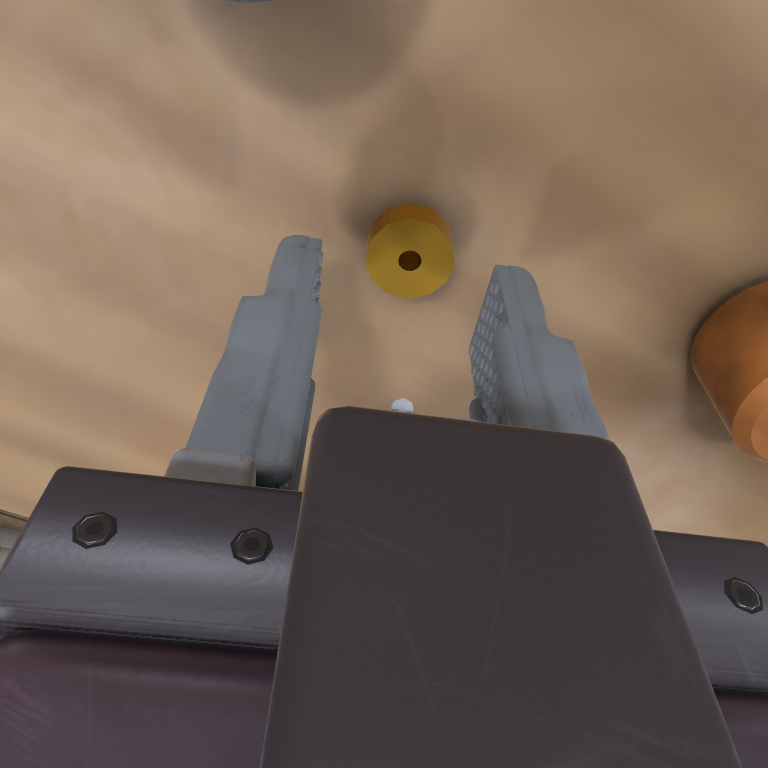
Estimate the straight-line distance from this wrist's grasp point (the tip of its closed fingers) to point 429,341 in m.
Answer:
0.051

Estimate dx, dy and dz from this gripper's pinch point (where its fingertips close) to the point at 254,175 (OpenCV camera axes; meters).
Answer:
(-0.041, -0.036, 0.011)

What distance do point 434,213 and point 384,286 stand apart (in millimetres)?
25

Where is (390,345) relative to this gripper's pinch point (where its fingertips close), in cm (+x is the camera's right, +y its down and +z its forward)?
(-0.2, 1.0, 5.1)

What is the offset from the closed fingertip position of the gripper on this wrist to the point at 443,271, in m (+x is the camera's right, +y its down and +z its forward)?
(0.013, -0.009, 0.014)

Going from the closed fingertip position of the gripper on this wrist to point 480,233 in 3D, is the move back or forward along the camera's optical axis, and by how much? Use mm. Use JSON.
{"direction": "forward", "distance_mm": 21}

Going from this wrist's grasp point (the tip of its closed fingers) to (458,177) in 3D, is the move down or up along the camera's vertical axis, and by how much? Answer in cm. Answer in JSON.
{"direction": "up", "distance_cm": 3.5}

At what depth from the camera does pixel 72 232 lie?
180 millimetres

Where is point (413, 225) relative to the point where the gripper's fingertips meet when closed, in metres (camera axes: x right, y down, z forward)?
(0.004, -0.020, 0.005)

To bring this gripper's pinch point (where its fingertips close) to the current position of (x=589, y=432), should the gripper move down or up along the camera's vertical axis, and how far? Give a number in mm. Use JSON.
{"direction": "down", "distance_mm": 32}

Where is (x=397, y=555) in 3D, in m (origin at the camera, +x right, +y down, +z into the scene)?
(0.001, 0.013, 0.045)

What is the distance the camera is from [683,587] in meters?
0.073

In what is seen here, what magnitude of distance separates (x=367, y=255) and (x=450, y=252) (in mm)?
24

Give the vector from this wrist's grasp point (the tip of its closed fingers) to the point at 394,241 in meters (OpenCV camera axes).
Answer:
(-0.002, -0.017, 0.008)

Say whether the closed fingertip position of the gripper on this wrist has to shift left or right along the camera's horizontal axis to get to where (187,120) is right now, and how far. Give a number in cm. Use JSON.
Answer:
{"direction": "left", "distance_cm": 5.7}

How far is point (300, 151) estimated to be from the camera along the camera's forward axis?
16.2 cm

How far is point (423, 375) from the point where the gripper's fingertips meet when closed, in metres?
0.064

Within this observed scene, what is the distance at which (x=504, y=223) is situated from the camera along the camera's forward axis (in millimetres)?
175

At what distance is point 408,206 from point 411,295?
26 mm

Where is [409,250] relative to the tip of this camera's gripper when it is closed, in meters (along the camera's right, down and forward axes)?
(0.003, -0.015, 0.010)
